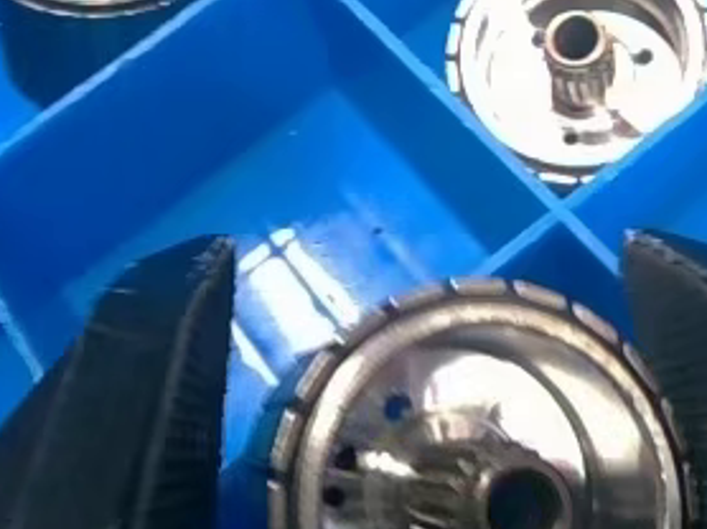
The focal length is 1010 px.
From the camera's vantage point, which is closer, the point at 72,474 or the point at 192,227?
the point at 72,474

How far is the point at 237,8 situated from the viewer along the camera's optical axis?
13.3 centimetres

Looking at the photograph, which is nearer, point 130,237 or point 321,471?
point 321,471

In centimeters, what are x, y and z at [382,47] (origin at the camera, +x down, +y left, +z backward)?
(-2.9, -0.4, -13.1)

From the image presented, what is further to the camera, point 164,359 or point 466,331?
point 466,331

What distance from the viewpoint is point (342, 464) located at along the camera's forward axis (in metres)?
0.097

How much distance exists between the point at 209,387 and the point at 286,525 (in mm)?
15

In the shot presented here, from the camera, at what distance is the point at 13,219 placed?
132 mm

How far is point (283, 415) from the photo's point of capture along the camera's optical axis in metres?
0.097

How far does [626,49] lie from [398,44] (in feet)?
0.123

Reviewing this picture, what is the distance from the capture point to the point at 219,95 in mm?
144

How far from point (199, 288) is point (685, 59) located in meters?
0.085

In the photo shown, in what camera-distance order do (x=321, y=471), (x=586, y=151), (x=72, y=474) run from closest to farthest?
1. (x=72, y=474)
2. (x=321, y=471)
3. (x=586, y=151)

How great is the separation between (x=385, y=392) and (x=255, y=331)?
0.173 feet

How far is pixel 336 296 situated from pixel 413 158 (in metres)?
0.023

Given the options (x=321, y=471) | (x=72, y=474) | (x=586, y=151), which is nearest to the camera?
(x=72, y=474)

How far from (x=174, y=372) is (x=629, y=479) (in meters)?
0.044

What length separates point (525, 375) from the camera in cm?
9.9

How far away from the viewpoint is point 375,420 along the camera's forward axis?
0.323 ft

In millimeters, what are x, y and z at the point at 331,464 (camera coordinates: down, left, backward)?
(18, 2, -97)

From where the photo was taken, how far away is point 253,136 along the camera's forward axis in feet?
0.509

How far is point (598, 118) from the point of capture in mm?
141

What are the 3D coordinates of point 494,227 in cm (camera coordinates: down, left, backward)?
(-0.5, -1.9, -13.8)
